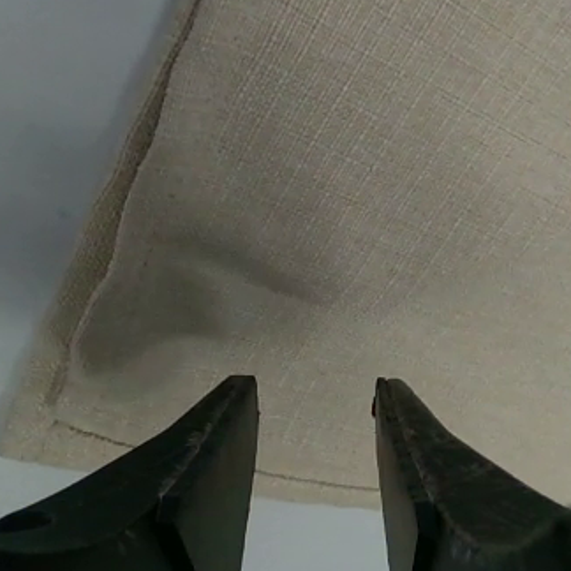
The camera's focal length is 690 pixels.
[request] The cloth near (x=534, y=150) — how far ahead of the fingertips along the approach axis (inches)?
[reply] Around 1.6 inches forward.
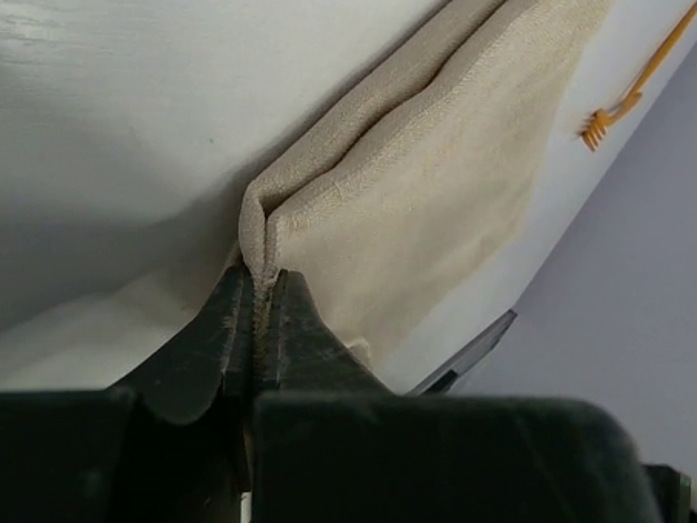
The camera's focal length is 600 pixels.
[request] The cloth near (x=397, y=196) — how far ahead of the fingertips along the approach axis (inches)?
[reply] Around 2.3 inches forward.
